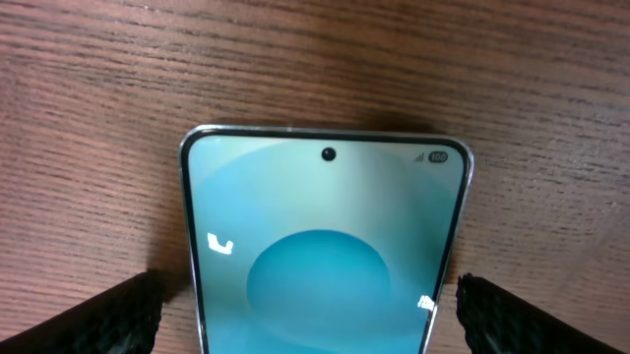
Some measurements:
* **left-right and up-down from the tool axis to the phone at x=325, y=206:** 0.3 centimetres right and 2.7 centimetres up
